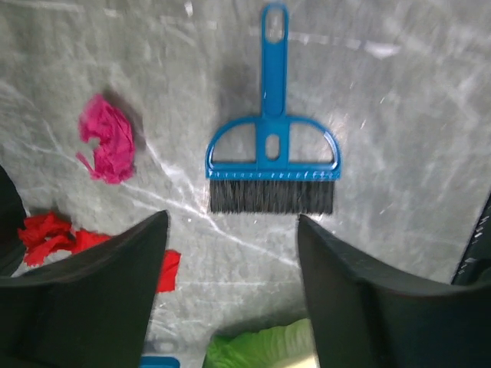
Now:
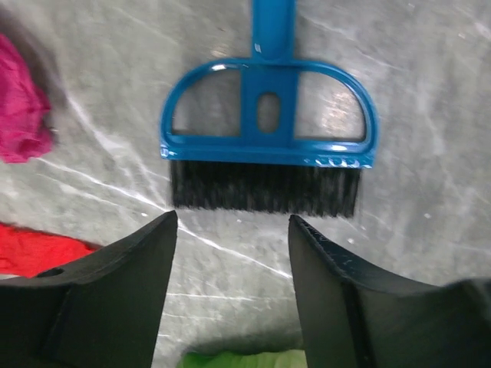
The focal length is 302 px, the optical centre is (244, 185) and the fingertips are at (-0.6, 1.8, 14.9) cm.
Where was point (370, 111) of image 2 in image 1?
[334, 144]
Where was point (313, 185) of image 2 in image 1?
[304, 193]
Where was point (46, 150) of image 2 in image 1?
[130, 176]
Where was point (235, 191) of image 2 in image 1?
[253, 200]
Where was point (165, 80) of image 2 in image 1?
[209, 130]
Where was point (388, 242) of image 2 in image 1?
[359, 233]
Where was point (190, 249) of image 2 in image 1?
[221, 245]
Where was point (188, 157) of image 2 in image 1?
[222, 177]
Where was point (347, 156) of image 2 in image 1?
[324, 172]
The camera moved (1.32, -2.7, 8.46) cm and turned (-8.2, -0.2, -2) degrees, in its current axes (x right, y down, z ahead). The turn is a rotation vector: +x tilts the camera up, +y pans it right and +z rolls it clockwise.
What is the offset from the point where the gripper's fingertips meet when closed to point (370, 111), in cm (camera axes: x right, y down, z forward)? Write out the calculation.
Match in image 1: (334, 144)
Lens distortion: small
With the camera's turn undone = (334, 144) rotated by (8.2, 0.2, 2) degrees = (340, 102)
Disparity in x = 340 - 370 = -30 px
Pixels from centre = 340 - 244 = 96 px
Depth = (focal length * move right - pixels from centre * move ahead) / disparity = (302 * 1.32 - 96 * 8.46) / (-30) = (398.64 - 812.16) / (-30) = -413.52 / (-30) = 13.8 cm
Right of the camera = (x - centre x) * depth / focal length = (370 - 244) * 13.8 / 302 = 5.8 cm
Down from the camera = (y - centre y) * depth / focal length = (111 - 185) * 13.8 / 302 = -3.4 cm
From the fingertips = (right, down, depth) - fingertips = (5.8, -3.4, 13.8) - (-0.6, 1.8, 14.9) = (6.4, -5.2, -1.1) cm
If I closed now, would that point be between the fingertips? no
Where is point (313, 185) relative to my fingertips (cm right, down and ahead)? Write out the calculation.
Match in image 1: (304, 193)
Lens distortion: small
With the camera's turn undone = (304, 193) rotated by (8.2, 0.2, 2) degrees = (306, 152)
Disparity in y = 152 - 185 = -33 px
Pixels from centre = 152 - 185 = -33 px
Depth = (focal length * move down - pixels from centre * move ahead) / disparity = (302 * (-2.7) - (-33) * 8.46) / (-33) = (-815.4 - (-279.18)) / (-33) = -536.22 / (-33) = 16.2 cm
Right of the camera = (x - centre x) * depth / focal length = (313 - 244) * 16.2 / 302 = 3.7 cm
Down from the camera = (y - centre y) * depth / focal length = (185 - 185) * 16.2 / 302 = 0.0 cm
From the fingertips = (right, down, depth) - fingertips = (3.7, 0.0, 16.2) - (-0.6, 1.8, 14.9) = (4.3, -1.8, 1.3) cm
If I closed now, would that point be between the fingertips? no
